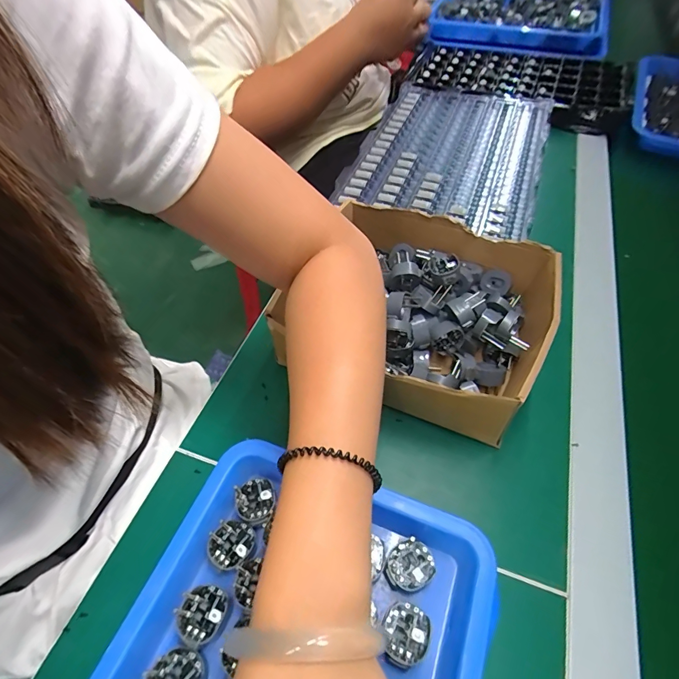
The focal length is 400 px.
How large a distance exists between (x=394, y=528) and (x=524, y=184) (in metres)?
0.441

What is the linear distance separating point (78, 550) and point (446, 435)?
0.956 ft

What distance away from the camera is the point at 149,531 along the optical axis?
283mm

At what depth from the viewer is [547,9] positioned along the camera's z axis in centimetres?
74.2

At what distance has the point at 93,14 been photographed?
147mm

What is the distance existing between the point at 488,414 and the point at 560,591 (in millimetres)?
117

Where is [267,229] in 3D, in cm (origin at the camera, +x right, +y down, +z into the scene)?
(-4.1, -6.2, 22.4)

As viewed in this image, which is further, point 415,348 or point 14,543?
point 415,348

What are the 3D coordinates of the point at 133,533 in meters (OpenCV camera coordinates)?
(-0.147, 0.138, 0.283)

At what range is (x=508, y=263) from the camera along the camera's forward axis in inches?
14.86

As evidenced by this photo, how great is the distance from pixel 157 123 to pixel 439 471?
290 mm

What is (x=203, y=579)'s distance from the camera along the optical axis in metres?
0.230

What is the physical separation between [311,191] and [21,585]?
1.110ft

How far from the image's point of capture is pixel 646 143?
0.569 meters

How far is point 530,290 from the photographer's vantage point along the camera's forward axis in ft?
1.199

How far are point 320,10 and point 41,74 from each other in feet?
2.048

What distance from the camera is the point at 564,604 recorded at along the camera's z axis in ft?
0.822

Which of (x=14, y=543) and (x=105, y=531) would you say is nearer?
(x=14, y=543)

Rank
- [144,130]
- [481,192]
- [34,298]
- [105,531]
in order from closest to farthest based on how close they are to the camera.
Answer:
[34,298]
[144,130]
[105,531]
[481,192]

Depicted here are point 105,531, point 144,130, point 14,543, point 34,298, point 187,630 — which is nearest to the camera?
point 34,298

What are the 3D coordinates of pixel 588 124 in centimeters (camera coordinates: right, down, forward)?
(36.4, -31.4, 57.9)

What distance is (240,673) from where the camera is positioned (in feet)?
0.500

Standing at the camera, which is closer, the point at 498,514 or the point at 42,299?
the point at 42,299
